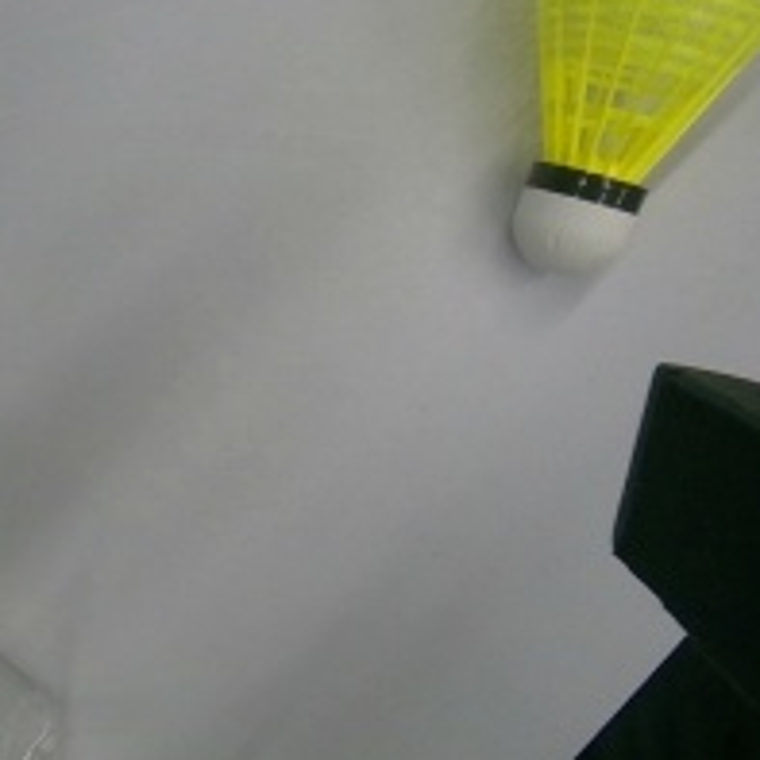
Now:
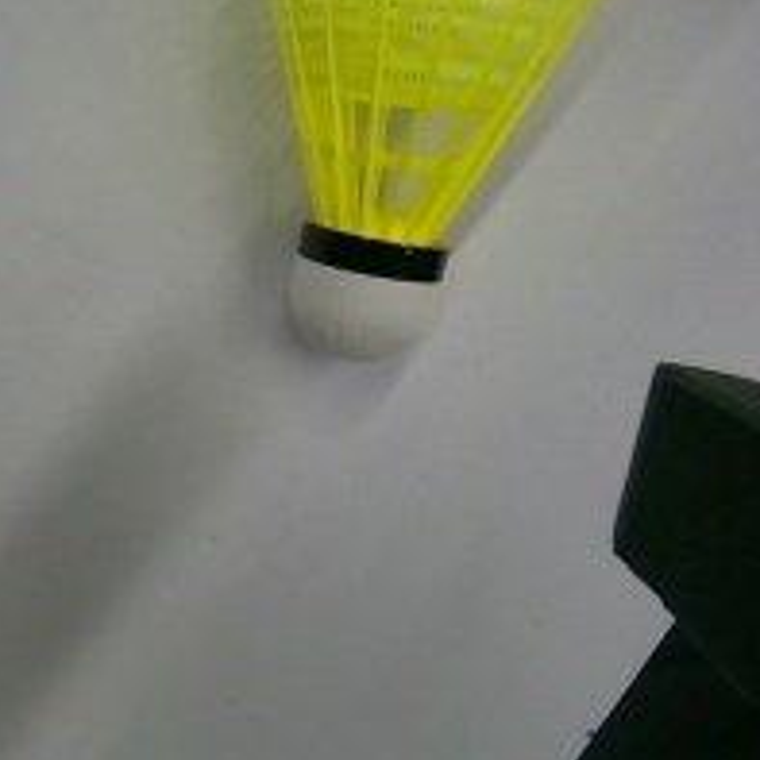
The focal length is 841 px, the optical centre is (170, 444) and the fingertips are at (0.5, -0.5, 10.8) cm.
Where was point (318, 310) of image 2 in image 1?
[539, 227]
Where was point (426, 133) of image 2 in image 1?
[647, 97]
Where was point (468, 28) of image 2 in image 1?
[699, 20]
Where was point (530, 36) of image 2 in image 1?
[742, 30]
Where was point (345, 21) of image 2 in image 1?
[606, 8]
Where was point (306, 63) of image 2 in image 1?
[564, 39]
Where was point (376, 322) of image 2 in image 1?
[588, 238]
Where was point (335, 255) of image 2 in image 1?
[560, 185]
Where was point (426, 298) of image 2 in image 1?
[627, 226]
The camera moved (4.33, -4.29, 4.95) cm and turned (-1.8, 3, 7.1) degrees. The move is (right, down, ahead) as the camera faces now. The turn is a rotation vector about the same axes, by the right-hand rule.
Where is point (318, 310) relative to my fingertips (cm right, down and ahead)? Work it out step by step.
Same point in image 1: (539, 227)
Lens distortion: small
Without the rotation = (539, 227) rotated by (1.8, -3, -7.1) degrees = (460, 162)
Parallax in y = 162 - 310 = -148 px
Pixels from centre = 162 - 444 = -282 px
Depth = (focal length * move down - pixels from centre * move ahead) / parallax = (841 * (-4.29) - (-282) * 4.95) / (-148) = (-3607.89 - (-1395.9)) / (-148) = -2211.99 / (-148) = 14.9 cm
Right of the camera = (x - centre x) * depth / focal length = (318 - 170) * 14.9 / 841 = 2.6 cm
Down from the camera = (y - centre y) * depth / focal length = (310 - 444) * 14.9 / 841 = -2.4 cm
From the fingertips = (right, down, depth) - fingertips = (2.6, -2.4, 14.9) - (0.5, -0.5, 10.8) = (2.1, -1.9, 4.1) cm
If I closed now, would that point be between the fingertips? no
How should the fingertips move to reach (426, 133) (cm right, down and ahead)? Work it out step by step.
Same point in image 1: (647, 97)
Lens distortion: small
Without the rotation = (647, 97) rotated by (1.8, -3, -7.1) degrees = (550, 22)
Parallax in x = 550 - 426 = 124 px
Pixels from centre = 550 - 170 = 380 px
Depth = (focal length * move right - pixels from centre * move ahead) / parallax = (841 * 4.33 - 380 * 4.95) / 124 = (3641.53 - 1881) / 124 = 1760.53 / 124 = 14.2 cm
Right of the camera = (x - centre x) * depth / focal length = (426 - 170) * 14.2 / 841 = 4.3 cm
Down from the camera = (y - centre y) * depth / focal length = (133 - 444) * 14.2 / 841 = -5.3 cm
From the fingertips = (right, down, depth) - fingertips = (4.3, -5.3, 14.2) - (0.5, -0.5, 10.8) = (3.8, -4.8, 3.4) cm
If I closed now, would that point be between the fingertips? no
